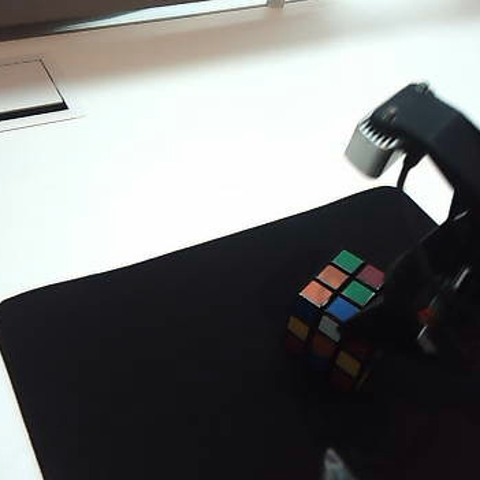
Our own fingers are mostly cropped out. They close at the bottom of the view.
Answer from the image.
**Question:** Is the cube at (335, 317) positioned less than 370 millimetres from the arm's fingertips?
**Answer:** yep

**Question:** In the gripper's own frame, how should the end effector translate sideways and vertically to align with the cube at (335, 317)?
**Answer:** 83 millimetres right; 150 millimetres down

